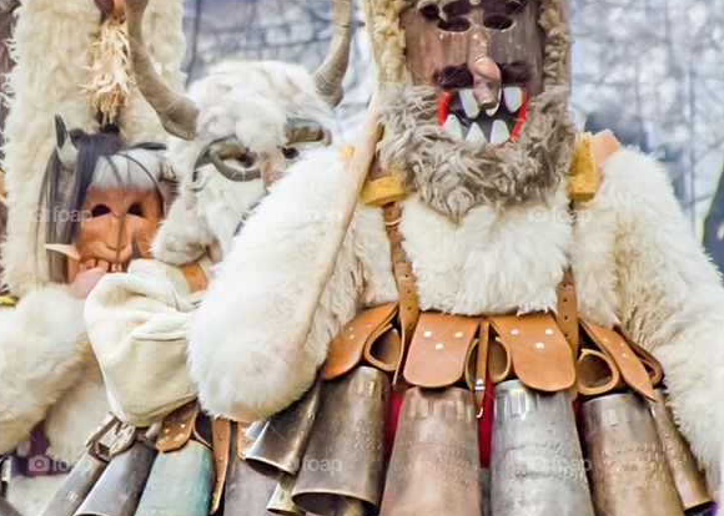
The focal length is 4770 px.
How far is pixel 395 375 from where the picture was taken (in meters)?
11.5

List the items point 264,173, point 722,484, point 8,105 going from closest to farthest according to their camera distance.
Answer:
point 722,484 → point 264,173 → point 8,105

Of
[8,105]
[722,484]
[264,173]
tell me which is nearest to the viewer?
[722,484]

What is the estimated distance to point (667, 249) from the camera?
38.5 ft

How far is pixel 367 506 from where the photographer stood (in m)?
11.2

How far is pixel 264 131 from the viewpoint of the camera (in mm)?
14459

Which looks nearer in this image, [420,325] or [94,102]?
[420,325]

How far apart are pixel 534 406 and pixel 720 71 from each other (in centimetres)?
1313

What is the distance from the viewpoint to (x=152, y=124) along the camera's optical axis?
16.1m

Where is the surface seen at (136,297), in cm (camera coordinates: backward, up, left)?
(-1396, -12, 66)

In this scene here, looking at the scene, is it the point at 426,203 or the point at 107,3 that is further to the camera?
the point at 107,3

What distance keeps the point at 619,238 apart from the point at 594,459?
747 mm

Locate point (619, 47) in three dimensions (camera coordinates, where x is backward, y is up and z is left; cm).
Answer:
(-2443, 108, -132)

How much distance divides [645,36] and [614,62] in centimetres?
21

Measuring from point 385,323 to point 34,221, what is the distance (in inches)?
178

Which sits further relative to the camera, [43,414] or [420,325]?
[43,414]

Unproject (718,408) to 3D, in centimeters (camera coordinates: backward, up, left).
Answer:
(-1061, -33, -79)

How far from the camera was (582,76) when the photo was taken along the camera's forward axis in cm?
2462

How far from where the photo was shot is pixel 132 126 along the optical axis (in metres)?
16.1

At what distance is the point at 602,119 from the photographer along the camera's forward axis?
2423cm

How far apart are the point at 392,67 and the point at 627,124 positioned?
12.5 meters

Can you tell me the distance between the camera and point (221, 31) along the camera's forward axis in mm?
28244

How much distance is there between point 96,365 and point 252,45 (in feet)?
41.1
